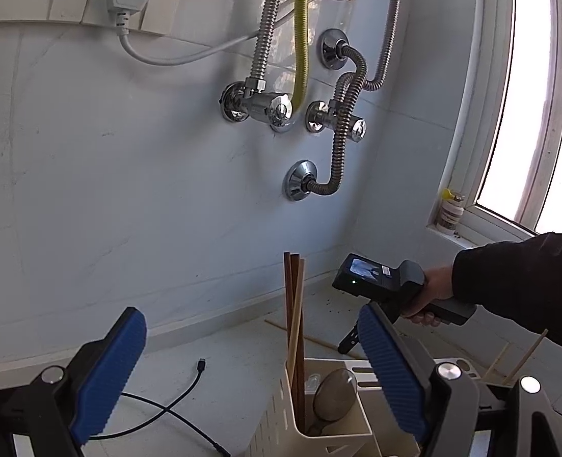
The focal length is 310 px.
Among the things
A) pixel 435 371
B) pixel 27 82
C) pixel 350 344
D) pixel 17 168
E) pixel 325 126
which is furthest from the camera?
pixel 350 344

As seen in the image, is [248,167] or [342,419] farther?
[248,167]

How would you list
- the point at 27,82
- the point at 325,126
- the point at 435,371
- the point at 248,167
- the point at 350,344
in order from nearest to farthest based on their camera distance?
the point at 435,371, the point at 27,82, the point at 248,167, the point at 325,126, the point at 350,344

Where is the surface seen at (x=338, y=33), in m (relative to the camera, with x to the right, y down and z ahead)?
(0.089, -0.279, 0.384)

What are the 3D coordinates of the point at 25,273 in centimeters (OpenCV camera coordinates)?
(-25.9, 4.6, 23.9)

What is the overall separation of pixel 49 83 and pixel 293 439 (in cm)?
33.7

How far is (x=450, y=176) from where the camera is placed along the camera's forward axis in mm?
556

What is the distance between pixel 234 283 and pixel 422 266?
1.195 feet

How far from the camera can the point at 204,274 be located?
1.393ft

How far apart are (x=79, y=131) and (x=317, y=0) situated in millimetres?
341

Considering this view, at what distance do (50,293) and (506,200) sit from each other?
30.38 inches

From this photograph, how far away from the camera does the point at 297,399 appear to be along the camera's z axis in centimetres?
23.3

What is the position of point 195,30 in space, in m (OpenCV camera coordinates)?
(-0.082, -0.199, 0.260)

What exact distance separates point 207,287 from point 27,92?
1.133ft

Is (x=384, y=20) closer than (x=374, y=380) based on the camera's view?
No

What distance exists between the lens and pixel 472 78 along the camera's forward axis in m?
0.477

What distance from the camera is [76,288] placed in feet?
0.957

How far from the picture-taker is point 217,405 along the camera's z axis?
1.152ft

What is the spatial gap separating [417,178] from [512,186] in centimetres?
22.1

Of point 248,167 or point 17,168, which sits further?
point 248,167

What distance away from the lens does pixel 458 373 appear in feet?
0.238

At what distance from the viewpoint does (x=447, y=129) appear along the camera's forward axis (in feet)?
1.645

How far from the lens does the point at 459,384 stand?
0.223 ft
